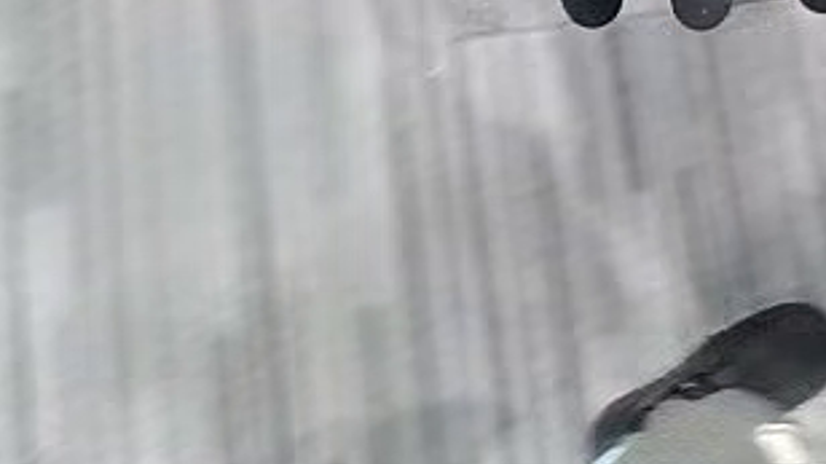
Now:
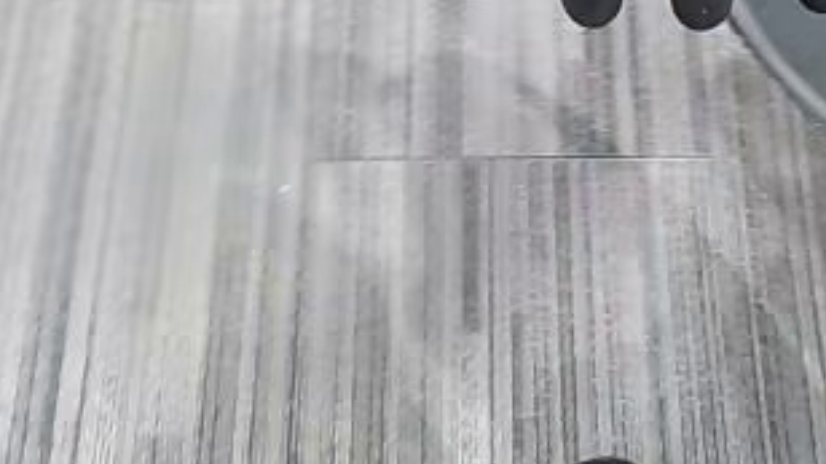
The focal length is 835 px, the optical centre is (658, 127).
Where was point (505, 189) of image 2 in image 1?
[650, 49]
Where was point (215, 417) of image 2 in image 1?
[416, 286]
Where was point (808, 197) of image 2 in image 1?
out of view
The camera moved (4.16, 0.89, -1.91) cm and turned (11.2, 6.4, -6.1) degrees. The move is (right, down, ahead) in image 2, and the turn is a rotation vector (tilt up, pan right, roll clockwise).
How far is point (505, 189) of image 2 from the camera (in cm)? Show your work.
Match in image 1: (650, 49)
Lens distortion: small
Without the rotation = (650, 49) rotated by (-11.2, -6.4, 6.1) degrees = (556, 207)
Parallax in x = 556 - 505 = 51 px
Pixels from centre = 556 - 658 = -102 px
Depth = (focal length * move right - pixels from centre * move ahead) / parallax = (835 * 4.16 - (-102) * (-1.91)) / 51 = (3473.6 - 194.82) / 51 = 3278.78 / 51 = 64.3 cm
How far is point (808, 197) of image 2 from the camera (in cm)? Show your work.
Match in image 1: out of view, so can't triangulate
Depth ~ 66.8 cm
